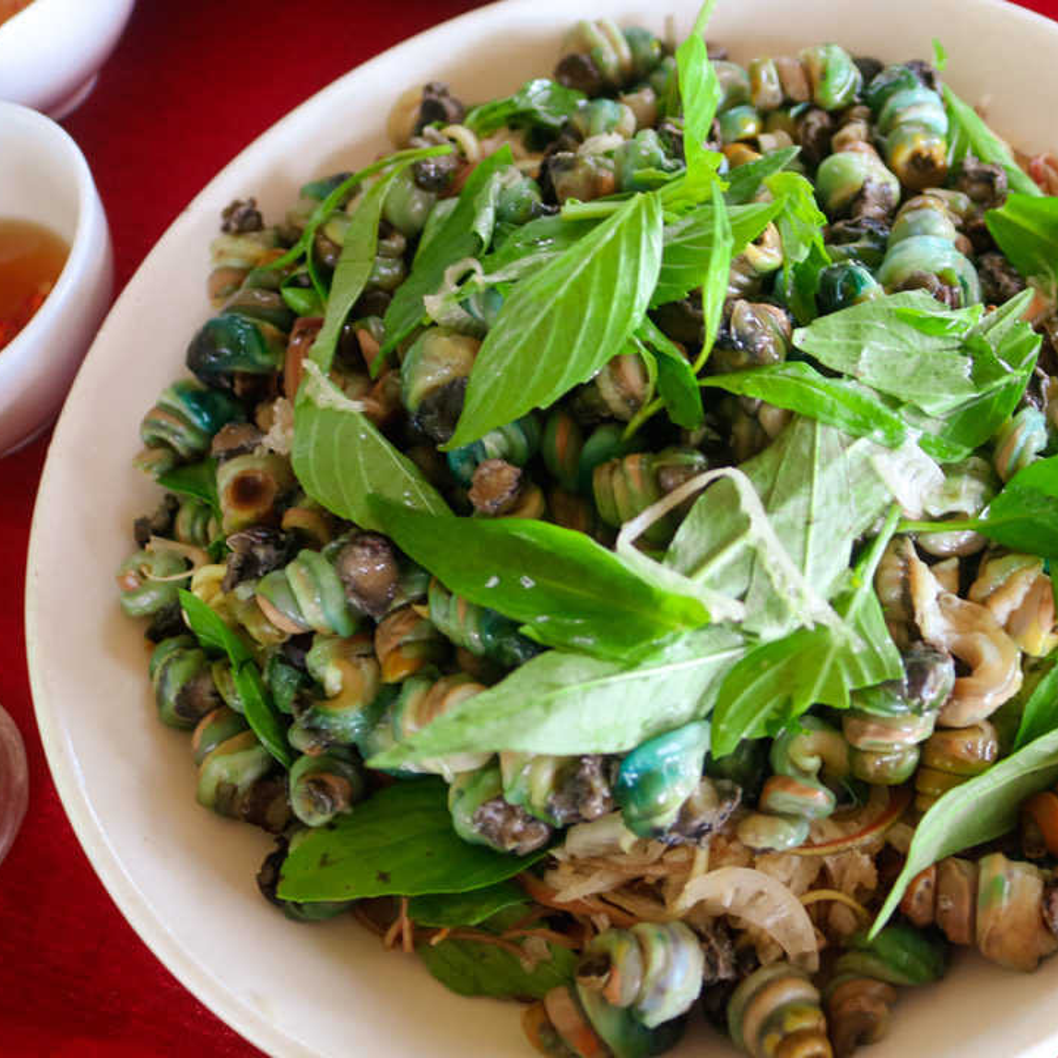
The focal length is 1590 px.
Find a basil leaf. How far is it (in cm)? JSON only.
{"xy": [579, 703], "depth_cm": 28.4}
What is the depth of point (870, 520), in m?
0.30
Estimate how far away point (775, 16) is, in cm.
40.9
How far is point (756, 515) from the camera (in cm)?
29.3
